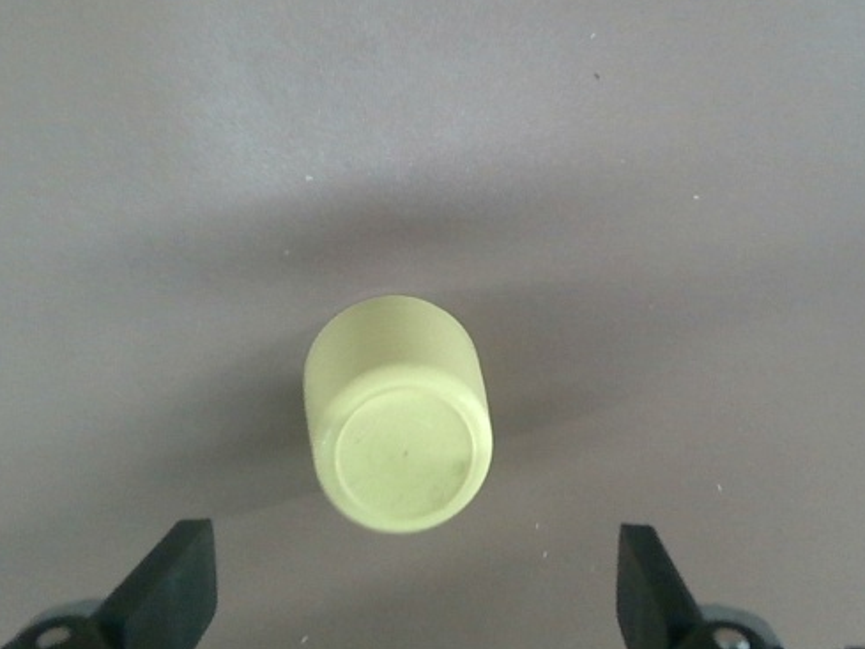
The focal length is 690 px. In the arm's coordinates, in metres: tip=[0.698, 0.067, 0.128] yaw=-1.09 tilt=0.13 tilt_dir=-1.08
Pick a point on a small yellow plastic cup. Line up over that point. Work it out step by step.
Small yellow plastic cup: pixel (400, 434)
Spot straight below the gripper: (412, 465)
Error right in the picture ≈ -0.003 m
Error up in the picture ≈ 0.011 m
Picture right, in the arm's axes = (cos(yaw), sin(yaw)) = (cos(-1.09), sin(-1.09)) = (0.462, -0.887)
Picture up, in the arm's axes = (-sin(yaw), cos(yaw)) = (0.887, 0.462)
Move = error right × picture right + error up × picture up = -0.003 × (0.462, -0.887) + 0.011 × (0.887, 0.462) = (0.008, 0.008) m
New position = tip + move = (0.698, 0.067) + (0.008, 0.008) = (0.706, 0.075) m
Length of the move = √(0.008² + 0.008²) = 0.011 m
Lined up before moving (within 0.02 m)? 0.011 < 0.02, so yes
